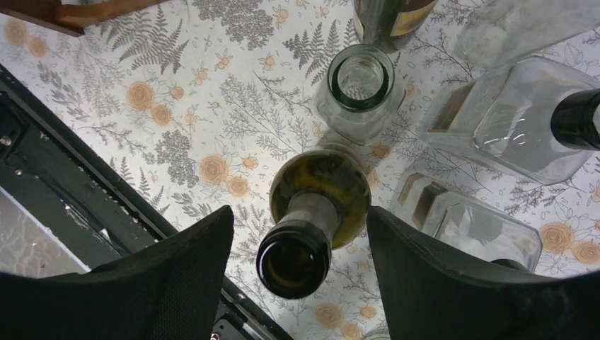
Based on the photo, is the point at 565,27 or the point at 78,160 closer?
the point at 565,27

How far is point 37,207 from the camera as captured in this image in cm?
47.8

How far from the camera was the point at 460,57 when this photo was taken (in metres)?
0.36

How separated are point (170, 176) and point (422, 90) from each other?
358 millimetres

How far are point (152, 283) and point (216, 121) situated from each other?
0.37 meters

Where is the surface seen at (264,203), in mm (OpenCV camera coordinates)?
(-52, 41, 422)

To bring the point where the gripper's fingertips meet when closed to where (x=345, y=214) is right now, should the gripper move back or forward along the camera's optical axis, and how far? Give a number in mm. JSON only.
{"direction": "forward", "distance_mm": 56}

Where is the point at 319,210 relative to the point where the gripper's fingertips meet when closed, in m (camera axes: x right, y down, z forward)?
(0.009, 0.000, 0.001)

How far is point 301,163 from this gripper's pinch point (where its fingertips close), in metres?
0.07

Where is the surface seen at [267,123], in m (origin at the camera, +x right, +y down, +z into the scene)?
(-0.048, -0.066, 0.406)

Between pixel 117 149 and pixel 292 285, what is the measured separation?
0.43 m

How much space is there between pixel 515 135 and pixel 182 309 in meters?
0.19

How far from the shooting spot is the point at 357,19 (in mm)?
305

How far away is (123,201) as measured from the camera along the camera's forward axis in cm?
46.1

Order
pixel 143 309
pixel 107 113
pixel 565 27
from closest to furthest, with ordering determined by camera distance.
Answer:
pixel 143 309
pixel 565 27
pixel 107 113

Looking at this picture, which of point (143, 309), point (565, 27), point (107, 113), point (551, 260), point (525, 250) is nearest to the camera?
point (143, 309)

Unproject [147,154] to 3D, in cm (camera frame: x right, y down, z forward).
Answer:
(-22.4, -2.7, 43.9)

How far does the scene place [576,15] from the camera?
0.33m

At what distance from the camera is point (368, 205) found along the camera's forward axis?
8.69 inches

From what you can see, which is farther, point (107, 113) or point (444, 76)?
point (107, 113)

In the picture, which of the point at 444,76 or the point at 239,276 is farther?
the point at 239,276

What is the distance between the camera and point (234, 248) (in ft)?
1.44

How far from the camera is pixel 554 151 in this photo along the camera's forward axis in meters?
0.16

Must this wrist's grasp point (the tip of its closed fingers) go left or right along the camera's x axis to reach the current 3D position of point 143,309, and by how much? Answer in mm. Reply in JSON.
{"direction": "left", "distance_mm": 33}

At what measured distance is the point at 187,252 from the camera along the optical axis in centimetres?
8.9

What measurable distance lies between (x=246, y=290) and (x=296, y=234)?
1.219ft

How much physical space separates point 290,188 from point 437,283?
0.14 metres
